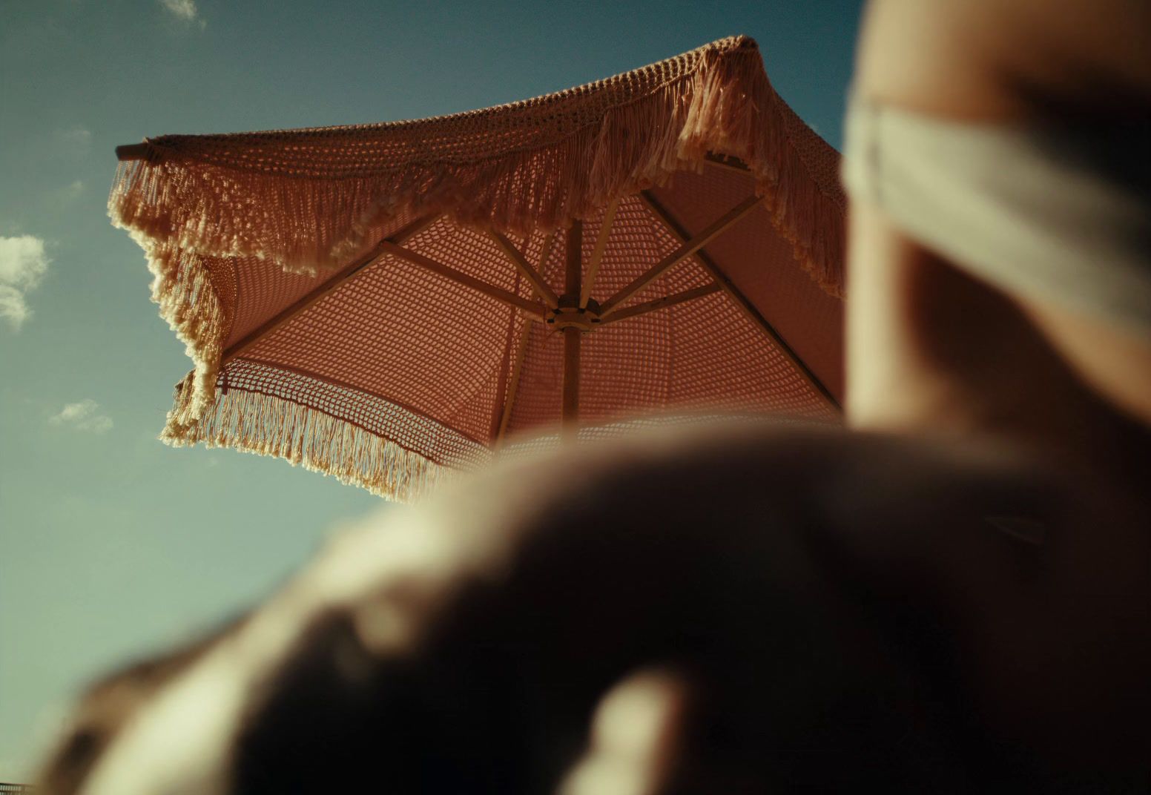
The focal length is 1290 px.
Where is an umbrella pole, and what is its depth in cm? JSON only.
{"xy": [571, 331], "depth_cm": 320.6}
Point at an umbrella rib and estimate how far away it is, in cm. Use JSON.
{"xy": [739, 297], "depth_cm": 367.1}
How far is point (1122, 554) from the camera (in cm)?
120.2
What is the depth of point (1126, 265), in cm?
121.9
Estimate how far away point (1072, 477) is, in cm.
121.3
